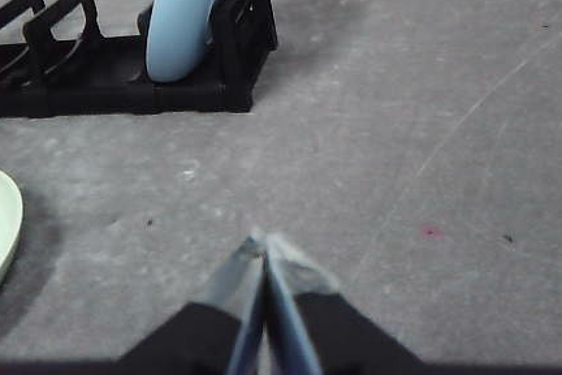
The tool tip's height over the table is 12cm.
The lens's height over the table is 22cm.
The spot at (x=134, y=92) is 2cm above the table.
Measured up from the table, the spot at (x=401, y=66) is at 0cm.
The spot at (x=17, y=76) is 3cm above the table.
